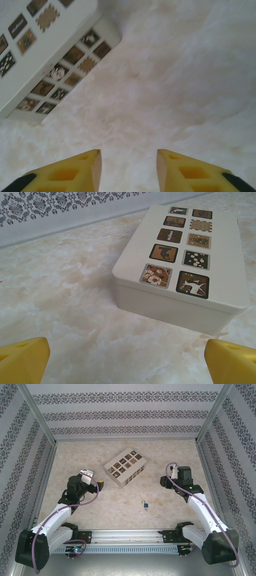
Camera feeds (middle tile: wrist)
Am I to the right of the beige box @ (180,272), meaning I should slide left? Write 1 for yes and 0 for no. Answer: 0
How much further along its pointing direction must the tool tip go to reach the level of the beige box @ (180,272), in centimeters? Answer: 13.8 cm forward.
